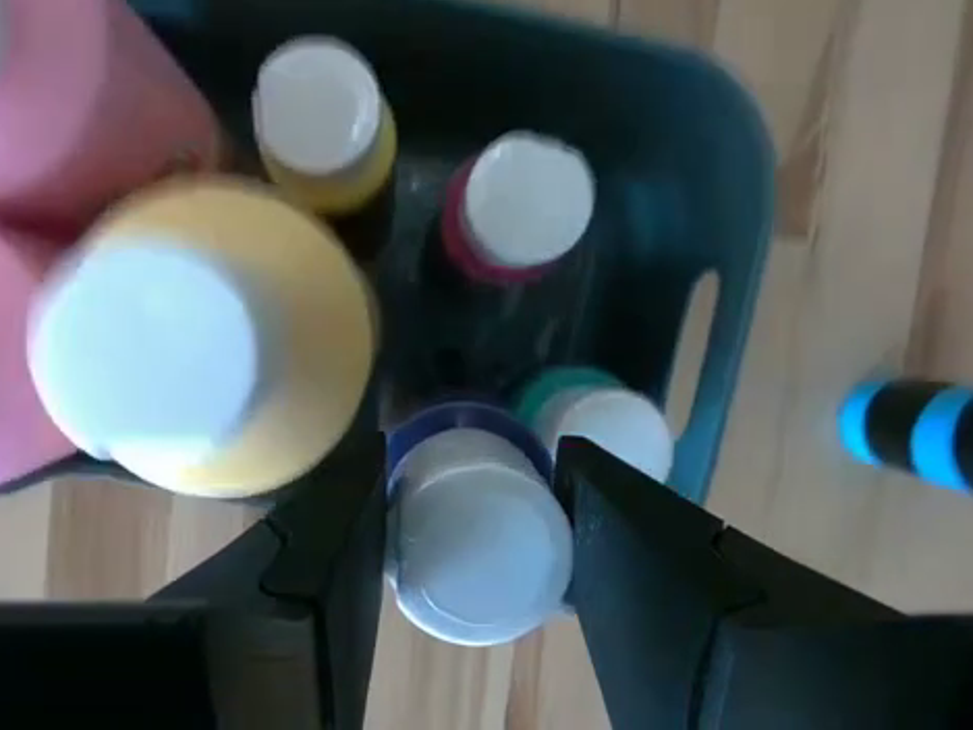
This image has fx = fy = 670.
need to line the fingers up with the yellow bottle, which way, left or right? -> Left.
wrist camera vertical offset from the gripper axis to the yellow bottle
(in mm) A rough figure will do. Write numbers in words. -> Up by thirty-one millimetres.
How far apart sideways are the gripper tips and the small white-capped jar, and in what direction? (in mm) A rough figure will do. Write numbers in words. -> Left by two millimetres.
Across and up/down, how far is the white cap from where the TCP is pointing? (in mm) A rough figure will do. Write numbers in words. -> Left by ten millimetres; down by one millimetre.
